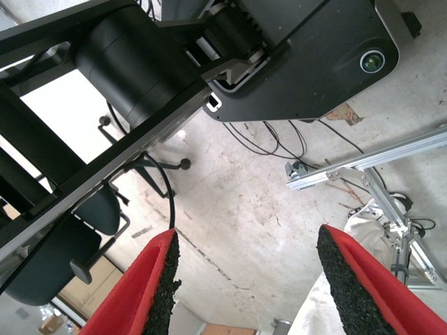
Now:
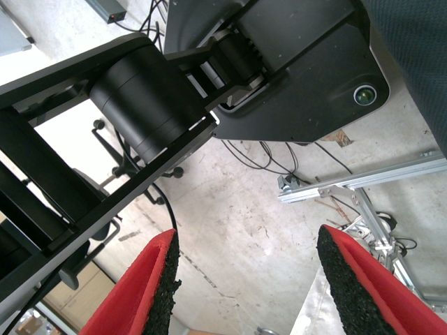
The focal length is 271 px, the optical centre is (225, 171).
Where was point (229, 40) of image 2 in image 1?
[225, 13]
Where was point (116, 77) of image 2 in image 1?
[99, 38]
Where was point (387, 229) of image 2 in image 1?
[402, 210]
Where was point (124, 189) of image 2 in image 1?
[111, 152]
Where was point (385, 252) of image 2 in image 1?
[401, 233]
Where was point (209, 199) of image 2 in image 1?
[218, 189]
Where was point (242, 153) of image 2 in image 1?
[249, 140]
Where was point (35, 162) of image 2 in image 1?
[12, 122]
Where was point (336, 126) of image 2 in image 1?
[343, 99]
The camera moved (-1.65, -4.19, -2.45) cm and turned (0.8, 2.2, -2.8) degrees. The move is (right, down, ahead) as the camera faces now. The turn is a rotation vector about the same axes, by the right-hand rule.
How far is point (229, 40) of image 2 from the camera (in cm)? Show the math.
Same point in image 1: (225, 13)
Lens distortion: small
Corrected for the turn = (225, 13) rotated by (-0.8, -2.2, 2.8) degrees = (222, 18)
Parallax in y = 18 - 40 = -22 px
Pixels from centre = 18 - 171 = -153 px
Depth = (focal length * move down - pixels from centre * move ahead) / parallax = (271 * (-4.19) - (-153) * (-2.45)) / (-22) = (-1135.49 - 374.85) / (-22) = -1510.34 / (-22) = 68.7 cm
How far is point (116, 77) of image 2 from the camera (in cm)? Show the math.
Same point in image 1: (99, 38)
Lens distortion: small
Corrected for the turn = (99, 38) rotated by (-0.8, -2.2, 2.8) degrees = (94, 34)
Parallax in y = 34 - 77 = -43 px
Pixels from centre = 34 - 171 = -137 px
Depth = (focal length * move down - pixels from centre * move ahead) / parallax = (271 * (-4.19) - (-137) * (-2.45)) / (-43) = (-1135.49 - 335.65) / (-43) = -1471.14 / (-43) = 34.2 cm
